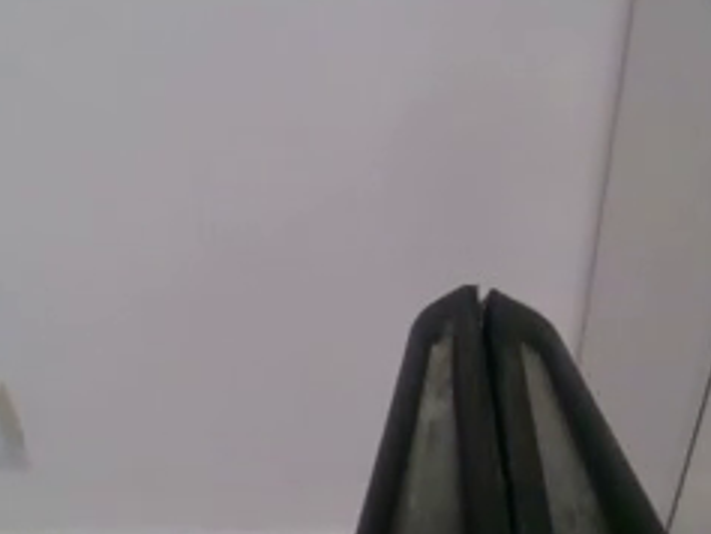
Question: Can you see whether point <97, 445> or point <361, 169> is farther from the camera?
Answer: point <97, 445>

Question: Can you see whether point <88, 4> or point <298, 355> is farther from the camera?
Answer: point <298, 355>

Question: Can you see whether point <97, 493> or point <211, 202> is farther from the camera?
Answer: point <97, 493>

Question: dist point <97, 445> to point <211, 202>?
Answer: roughly 0.354 meters

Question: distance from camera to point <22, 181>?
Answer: roughly 0.874 meters

